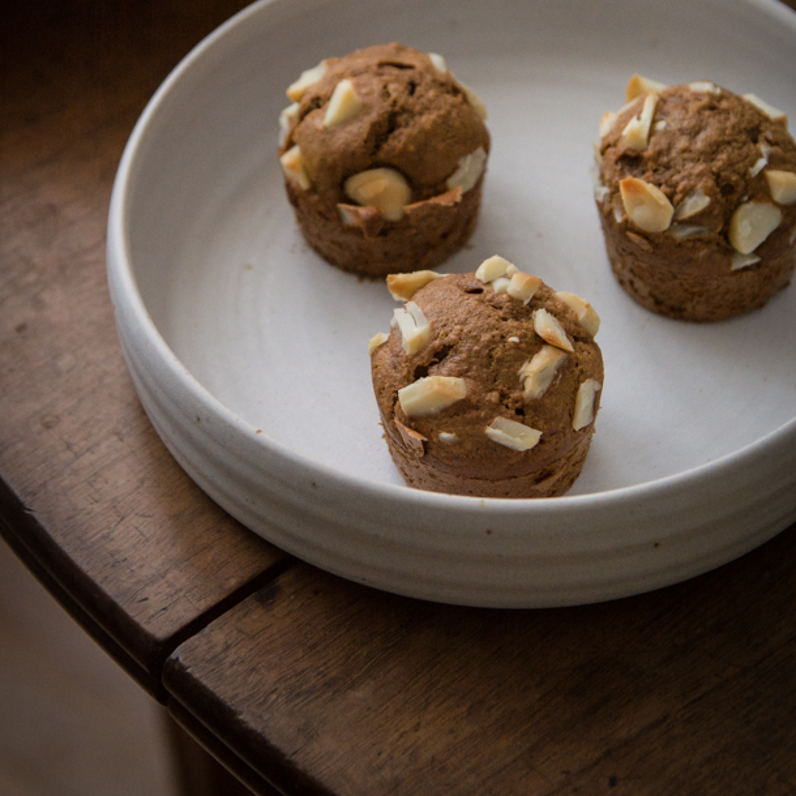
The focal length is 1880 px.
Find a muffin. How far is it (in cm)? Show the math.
Position in the image: (700, 199)
Edge pixels: (671, 85), (730, 317)
Size in pixels = sqrt((730 - 671)^2 + (317 - 85)^2) = 239 px
True size: about 5.3 cm
Depth = focal length * true size / size in pixels = 1880 * 5.3 / 239 = 41.7 cm
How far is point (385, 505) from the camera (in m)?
0.364
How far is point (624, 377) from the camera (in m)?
0.416
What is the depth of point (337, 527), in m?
0.372
